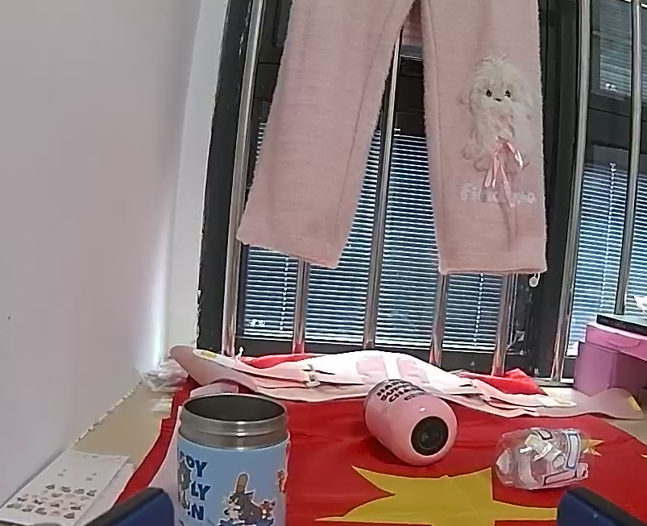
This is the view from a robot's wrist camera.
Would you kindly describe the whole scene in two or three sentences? Several items rest on a red cloth with yellow star shapes, including a blue cup with cartoon figures, a pink cylinder lying on its side and a crinkly clear plastic item. A white sheet with small printed pictures lies on the left, and pink and purple boxes are on the right. Behind them, pink trousers with a fluffy dog decoration hang in front of a window with metal bars and blinds.
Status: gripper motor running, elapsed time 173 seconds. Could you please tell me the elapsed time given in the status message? 173 seconds
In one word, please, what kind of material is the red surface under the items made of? Cloth
The blue cartoon cup at (232,480) is how far from the camera in inches? Answer in a sentence. It's 15.5 in away.
Camera distance of the surface at (130,66) in inches? Answer in a sentence. I'd estimate 30.8 in.
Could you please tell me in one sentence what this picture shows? A blue cartoon cup, a pink cylindrical object and a clear plastic item sit on a red cloth with yellow stars, in front of a barred window where pink fuzzy trousers are hanging.
Distance from camera: which is greater, the sticker sheet at (61,492) or the point at (412,424)? Answer in a sentence. The point at (412,424) is deeper.
Measure how far the blue cartoon cup at (232,480) and the sticker sheet at (61,492) are from each other. Use inches. Answer in a sentence. It's about 8.7 in.
